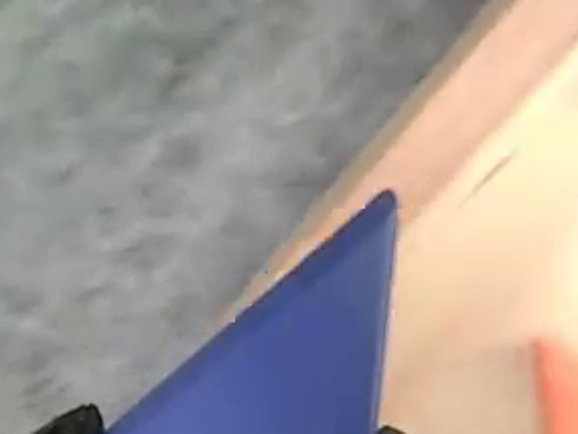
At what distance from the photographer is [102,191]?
0.465 ft

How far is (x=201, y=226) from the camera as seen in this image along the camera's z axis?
0.14m

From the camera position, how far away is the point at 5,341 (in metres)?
0.15

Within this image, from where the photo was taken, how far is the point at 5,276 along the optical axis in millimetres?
148

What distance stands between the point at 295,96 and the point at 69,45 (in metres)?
0.03

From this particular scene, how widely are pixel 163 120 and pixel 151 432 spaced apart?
48 millimetres

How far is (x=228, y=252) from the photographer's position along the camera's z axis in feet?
0.48

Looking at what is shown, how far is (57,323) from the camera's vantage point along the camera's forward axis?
0.15 meters

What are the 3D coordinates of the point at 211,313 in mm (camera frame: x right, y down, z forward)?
(-13, 16, 149)

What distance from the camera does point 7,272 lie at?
0.15m

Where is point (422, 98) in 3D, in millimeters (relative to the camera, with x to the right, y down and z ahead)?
(19, -16, 132)

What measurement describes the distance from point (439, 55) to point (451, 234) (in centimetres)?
2.7

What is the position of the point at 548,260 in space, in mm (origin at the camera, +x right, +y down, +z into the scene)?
(40, 7, 144)

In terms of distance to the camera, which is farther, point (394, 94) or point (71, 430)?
point (394, 94)

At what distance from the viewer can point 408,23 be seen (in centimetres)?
13.2

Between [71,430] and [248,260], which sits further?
[248,260]

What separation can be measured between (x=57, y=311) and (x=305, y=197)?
46mm

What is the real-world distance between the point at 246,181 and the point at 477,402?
0.179 feet

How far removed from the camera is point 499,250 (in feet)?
0.47

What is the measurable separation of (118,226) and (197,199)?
14 millimetres
